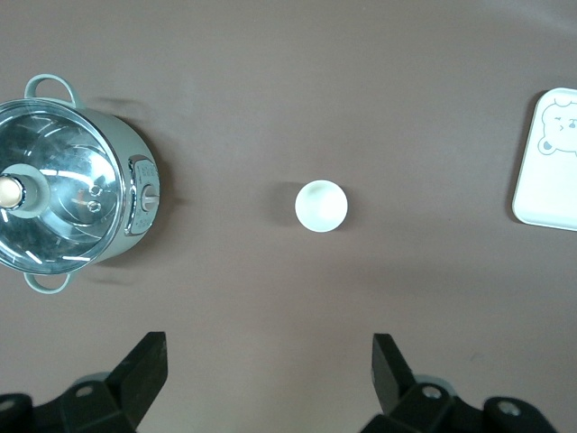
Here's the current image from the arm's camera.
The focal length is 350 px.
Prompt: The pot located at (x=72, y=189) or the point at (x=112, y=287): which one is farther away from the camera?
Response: the point at (x=112, y=287)

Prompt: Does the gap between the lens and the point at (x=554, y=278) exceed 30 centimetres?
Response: yes

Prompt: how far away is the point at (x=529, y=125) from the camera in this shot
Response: 56.9 centimetres

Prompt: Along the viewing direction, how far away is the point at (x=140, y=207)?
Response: 51.0 centimetres

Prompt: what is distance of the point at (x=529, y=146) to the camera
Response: 57.0 centimetres

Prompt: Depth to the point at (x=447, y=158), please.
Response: 58.2 centimetres

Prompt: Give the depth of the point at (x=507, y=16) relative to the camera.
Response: 54.9 centimetres

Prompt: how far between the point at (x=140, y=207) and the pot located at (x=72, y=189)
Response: 11.8 centimetres

